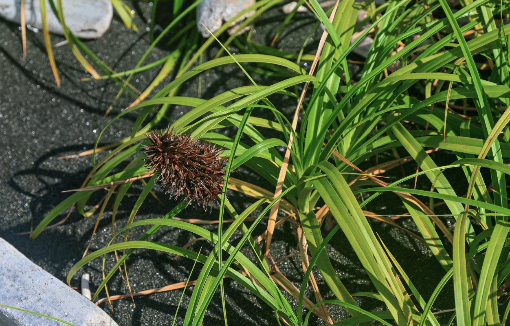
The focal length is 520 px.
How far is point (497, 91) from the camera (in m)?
0.288
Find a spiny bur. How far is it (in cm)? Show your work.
Position in the image: (186, 167)
Opposite edges: (146, 135), (220, 194)
Apparent span = sqrt((220 - 146)**2 + (194 - 135)**2) = 95 px
Physical span ~ 4.5 cm
Distance from the camera = focal length * physical span / apparent span = 520 * 4.5 / 95 = 24.6 cm
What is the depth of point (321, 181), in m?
0.281
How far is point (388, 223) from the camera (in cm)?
36.4
